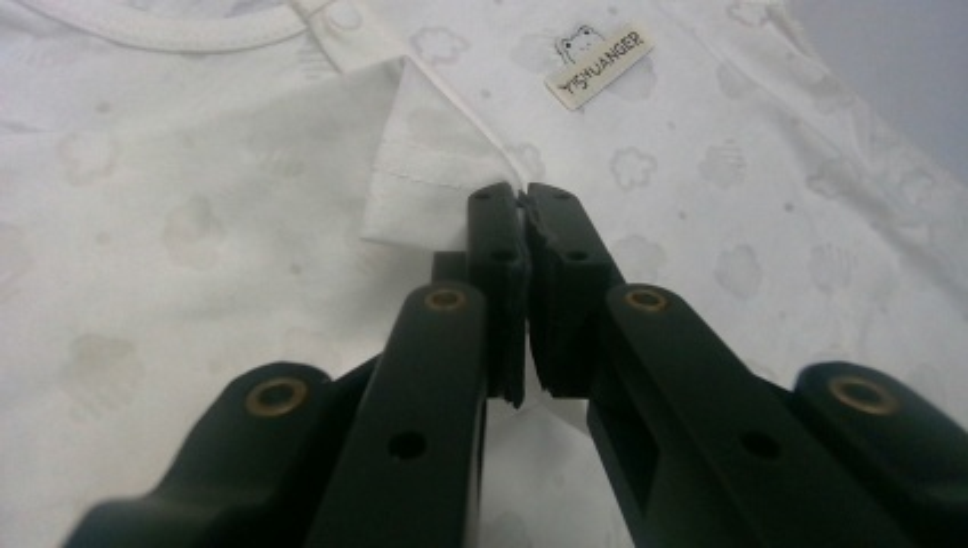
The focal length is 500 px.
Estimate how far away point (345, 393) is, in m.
0.069
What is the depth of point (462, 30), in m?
0.151
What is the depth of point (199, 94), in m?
0.133
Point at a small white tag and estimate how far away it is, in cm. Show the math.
Location: (606, 60)
Edges: (588, 49), (613, 81)
Span in the image = sqrt((613 - 588)**2 + (81 - 49)**2) = 41 px
Actual span ~ 1.3 cm
Depth = focal length * actual span / span in the image = 500 * 1.3 / 41 = 15.9 cm
